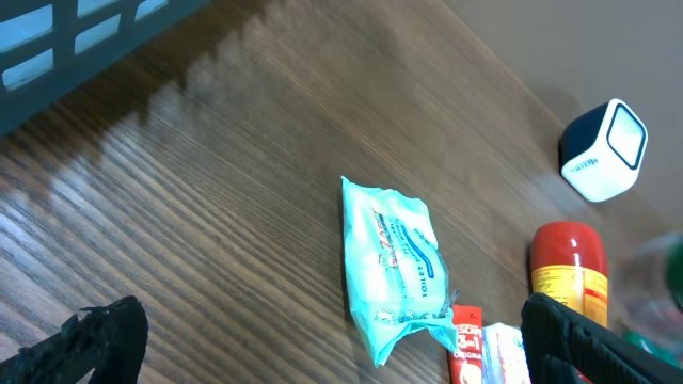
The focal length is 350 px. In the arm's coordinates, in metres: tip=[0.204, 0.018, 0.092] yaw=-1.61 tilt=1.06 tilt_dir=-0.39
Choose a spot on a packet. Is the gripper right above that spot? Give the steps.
Packet: at (397, 273)
Where the gripper would land: (228, 345)
Error right in the image ~ 0.084 m
Error up in the image ~ 0.041 m
Image right, in the arm's axes = (cos(yaw), sin(yaw)) = (cos(-1.61), sin(-1.61)) = (-0.039, -0.999)
Image up, in the arm's axes = (-sin(yaw), cos(yaw)) = (0.999, -0.039)
Move = error right * image right + error up * image up = 0.084 * (-0.039, -0.999) + 0.041 * (0.999, -0.039) = (0.038, -0.086) m
New position = tip + move = (0.204, 0.018) + (0.038, -0.086) = (0.242, -0.068) m
Length of the move = sqrt(0.038**2 + (-0.086)**2) = 0.094 m
Lined up (within 0.02 m)? 0.094 >= 0.02, so no
